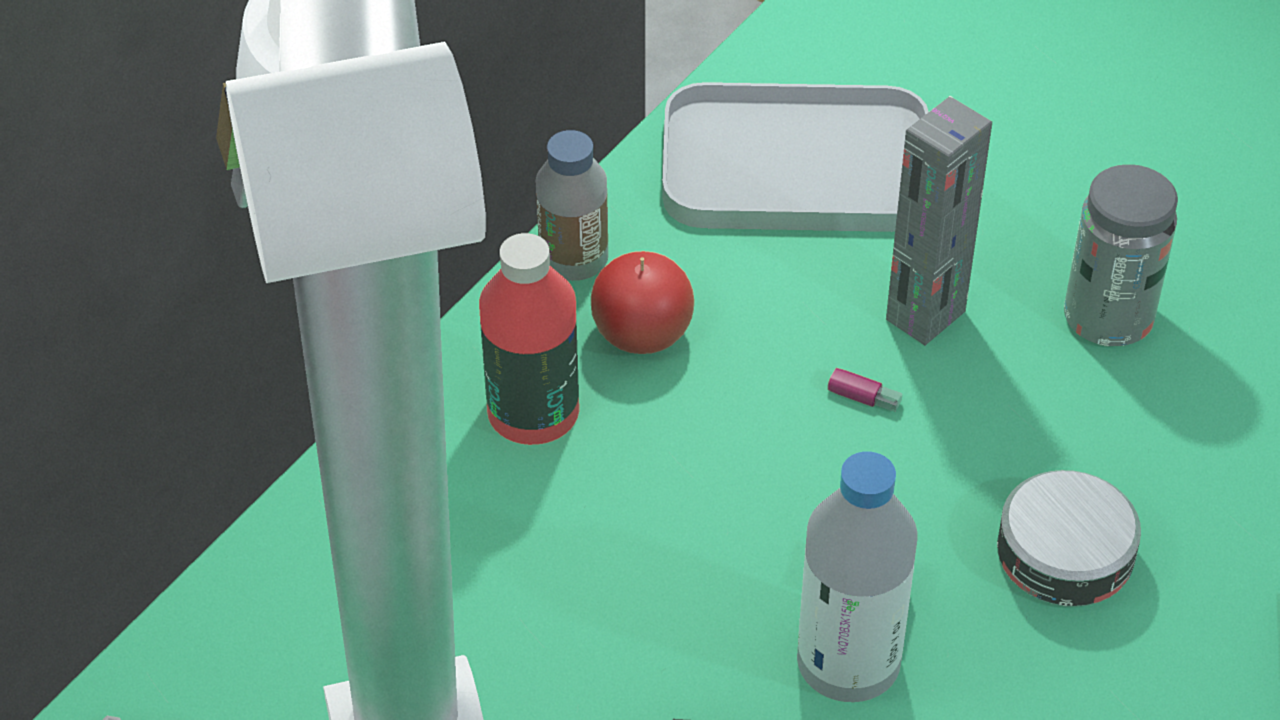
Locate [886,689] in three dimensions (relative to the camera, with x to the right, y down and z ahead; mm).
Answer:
(147, 196, 1471)

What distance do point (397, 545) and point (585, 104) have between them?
134.7 centimetres

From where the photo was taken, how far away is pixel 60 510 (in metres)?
1.92

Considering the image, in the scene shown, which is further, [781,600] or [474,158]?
[781,600]

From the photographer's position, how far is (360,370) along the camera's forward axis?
93.4 centimetres

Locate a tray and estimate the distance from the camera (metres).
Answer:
(786,155), 1.768 metres

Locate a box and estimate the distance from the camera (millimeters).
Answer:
[937,219], 1563 millimeters

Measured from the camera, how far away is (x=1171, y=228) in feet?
5.19

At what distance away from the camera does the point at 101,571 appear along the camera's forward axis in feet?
6.60

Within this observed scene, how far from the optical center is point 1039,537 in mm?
1503

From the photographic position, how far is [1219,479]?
5.172 feet

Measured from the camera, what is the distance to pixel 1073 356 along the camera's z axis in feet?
5.40

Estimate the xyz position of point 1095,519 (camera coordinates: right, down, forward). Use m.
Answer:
(0.279, 0.098, 1.511)

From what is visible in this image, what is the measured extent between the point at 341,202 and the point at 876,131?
1.00m

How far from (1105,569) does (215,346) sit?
2.702ft

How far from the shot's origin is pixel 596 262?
1.69 meters

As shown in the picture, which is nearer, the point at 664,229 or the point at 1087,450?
the point at 1087,450

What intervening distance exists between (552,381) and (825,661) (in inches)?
10.10

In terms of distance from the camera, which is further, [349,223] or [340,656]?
[340,656]
